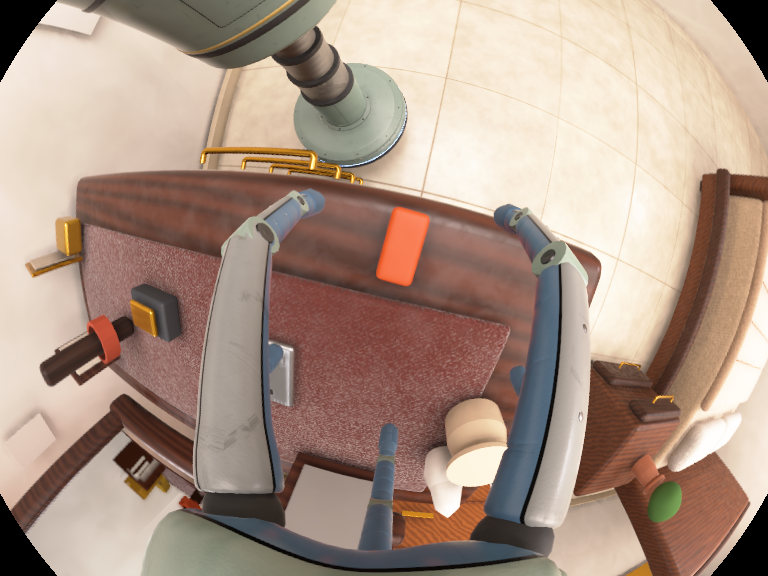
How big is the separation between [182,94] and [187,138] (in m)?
0.241

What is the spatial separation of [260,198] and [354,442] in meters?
0.478

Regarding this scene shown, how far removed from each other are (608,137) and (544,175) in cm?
54.8

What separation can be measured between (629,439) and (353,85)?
182.6 centimetres

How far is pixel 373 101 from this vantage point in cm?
78.8

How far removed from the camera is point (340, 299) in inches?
14.60

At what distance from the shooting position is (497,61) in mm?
869

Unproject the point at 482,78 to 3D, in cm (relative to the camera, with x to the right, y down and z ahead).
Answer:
(47.3, -100.5, 91.5)

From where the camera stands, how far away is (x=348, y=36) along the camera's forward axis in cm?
89.9

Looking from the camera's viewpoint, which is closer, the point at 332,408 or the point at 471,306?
the point at 471,306

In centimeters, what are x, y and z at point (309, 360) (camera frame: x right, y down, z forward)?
(-12.3, 11.9, 40.9)

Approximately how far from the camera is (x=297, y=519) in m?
0.319

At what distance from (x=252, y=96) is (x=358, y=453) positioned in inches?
64.43

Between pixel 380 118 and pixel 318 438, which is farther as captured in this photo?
pixel 380 118

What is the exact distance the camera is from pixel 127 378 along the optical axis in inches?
23.06

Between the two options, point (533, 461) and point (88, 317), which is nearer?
point (533, 461)

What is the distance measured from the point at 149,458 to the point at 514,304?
1123 millimetres

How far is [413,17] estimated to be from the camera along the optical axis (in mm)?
830

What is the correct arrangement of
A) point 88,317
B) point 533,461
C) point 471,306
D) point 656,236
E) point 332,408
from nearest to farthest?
point 533,461
point 471,306
point 332,408
point 88,317
point 656,236

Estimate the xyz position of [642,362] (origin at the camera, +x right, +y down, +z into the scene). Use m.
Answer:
(1.954, 0.563, 1.235)

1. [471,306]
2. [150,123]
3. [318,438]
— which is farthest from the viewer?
[150,123]

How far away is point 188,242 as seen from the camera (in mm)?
396

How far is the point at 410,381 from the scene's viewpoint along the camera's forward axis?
400mm
